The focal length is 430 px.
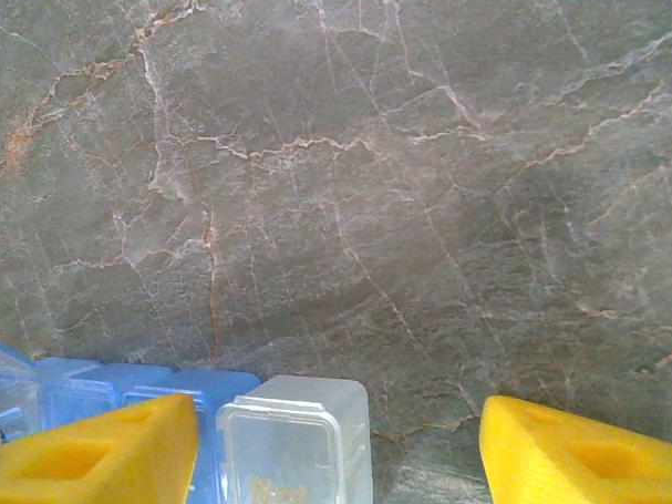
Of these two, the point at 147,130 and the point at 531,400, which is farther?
the point at 147,130

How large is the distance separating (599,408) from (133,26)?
0.496 ft

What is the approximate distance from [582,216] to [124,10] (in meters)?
0.132

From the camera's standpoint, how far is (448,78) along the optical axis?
9.2 cm

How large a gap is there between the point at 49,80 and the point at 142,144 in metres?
0.045

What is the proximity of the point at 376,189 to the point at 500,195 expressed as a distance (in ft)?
0.088

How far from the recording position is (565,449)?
6.8cm

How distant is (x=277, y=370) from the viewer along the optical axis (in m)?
0.113

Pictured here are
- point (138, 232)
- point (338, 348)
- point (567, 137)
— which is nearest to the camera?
point (567, 137)

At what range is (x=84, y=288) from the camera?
5.44 inches

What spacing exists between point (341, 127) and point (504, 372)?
66 millimetres

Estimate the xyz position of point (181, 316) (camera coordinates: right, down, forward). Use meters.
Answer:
(-0.044, 0.018, 0.124)

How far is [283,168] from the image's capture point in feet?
0.355

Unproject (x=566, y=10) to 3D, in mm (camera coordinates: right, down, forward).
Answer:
(44, -47, 83)

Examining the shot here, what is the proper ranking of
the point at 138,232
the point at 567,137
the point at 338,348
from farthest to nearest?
the point at 138,232 > the point at 338,348 > the point at 567,137

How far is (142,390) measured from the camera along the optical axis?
10.4cm

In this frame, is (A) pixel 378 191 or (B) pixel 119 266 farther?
(B) pixel 119 266

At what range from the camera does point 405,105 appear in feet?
0.314

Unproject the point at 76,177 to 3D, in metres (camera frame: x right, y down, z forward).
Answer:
(-0.082, -0.023, 0.136)

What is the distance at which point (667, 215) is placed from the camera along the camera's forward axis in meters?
0.079

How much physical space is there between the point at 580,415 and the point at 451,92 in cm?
7.2

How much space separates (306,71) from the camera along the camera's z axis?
104mm

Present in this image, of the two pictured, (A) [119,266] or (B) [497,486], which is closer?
(B) [497,486]
